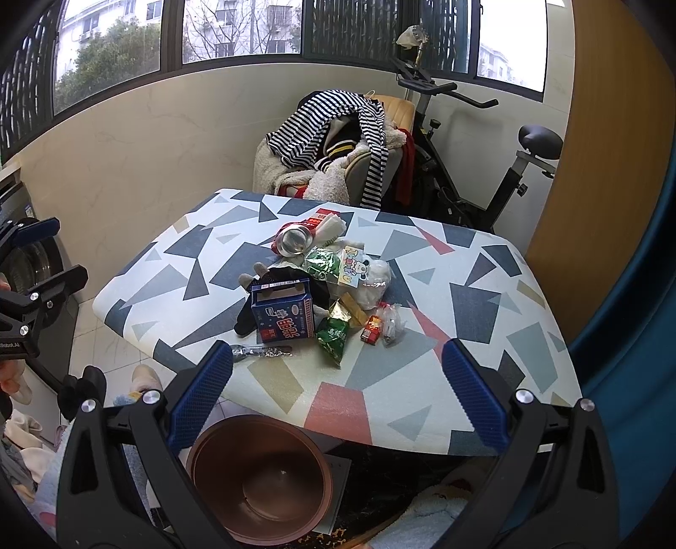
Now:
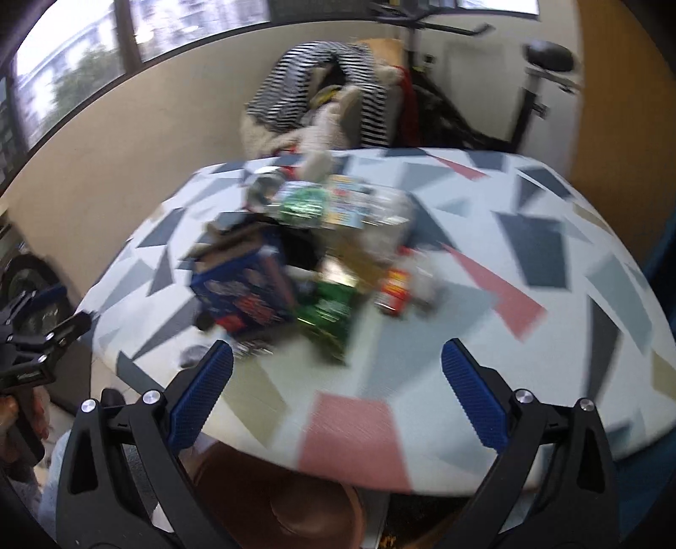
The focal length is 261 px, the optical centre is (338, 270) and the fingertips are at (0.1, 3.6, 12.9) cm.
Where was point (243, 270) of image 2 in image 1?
[290, 304]
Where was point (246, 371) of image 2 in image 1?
[274, 366]
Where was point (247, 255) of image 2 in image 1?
[294, 296]
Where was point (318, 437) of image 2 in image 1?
[319, 409]
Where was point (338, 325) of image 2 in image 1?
[338, 345]
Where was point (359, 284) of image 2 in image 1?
[350, 320]
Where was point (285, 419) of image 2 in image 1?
[301, 397]
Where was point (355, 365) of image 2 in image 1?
[344, 368]
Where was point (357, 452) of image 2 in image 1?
[341, 419]
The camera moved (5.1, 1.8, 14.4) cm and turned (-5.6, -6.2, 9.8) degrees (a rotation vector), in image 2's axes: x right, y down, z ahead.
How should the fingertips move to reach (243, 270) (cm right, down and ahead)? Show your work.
In image 1: (290, 304)
Lens distortion: small
Corrected for the turn = (290, 304) rotated by (5.6, 6.2, -9.8) degrees = (323, 283)
Disparity in x = 323 − 243 = 80 px
Pixels from centre = 323 − 338 = -15 px
Depth = (focal length × move right − pixels from centre × move ahead) ÷ disparity = (261 × 5.1 − (-15) × 14.4) ÷ 80 = (1331.1 − (-216)) ÷ 80 = 1547.1 ÷ 80 = 19.3 cm
Right of the camera ≈ -7.4 cm
Down from the camera ≈ -0.1 cm
Offset = (right, down, depth) − fingertips = (-7.4, -0.1, 19.3) − (0.1, 3.6, 12.9) = (-7.5, -3.7, 6.4) cm
Between the fingers? no
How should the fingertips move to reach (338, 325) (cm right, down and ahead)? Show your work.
In image 1: (338, 345)
Lens distortion: small
Corrected for the turn = (338, 345) rotated by (5.6, 6.2, -9.8) degrees = (376, 315)
Disparity in x = 376 − 338 = 38 px
Pixels from centre = 376 − 338 = 38 px
Depth = (focal length × move right − pixels from centre × move ahead) ÷ disparity = (261 × 5.1 − 38 × 14.4) ÷ 38 = (1331.1 − 547.2) ÷ 38 = 783.9 ÷ 38 = 20.6 cm
Right of the camera = (x − centre x) × depth ÷ focal length = (338 − 338) × 20.6 ÷ 261 = 0.0 cm
Down from the camera = (y − centre y) × depth ÷ focal length = (325 − 270) × 20.6 ÷ 261 = 4.3 cm
Offset = (right, down, depth) − fingertips = (0.0, 4.3, 20.6) − (0.1, 3.6, 12.9) = (-0.1, 0.7, 7.7) cm
Between the fingers? no
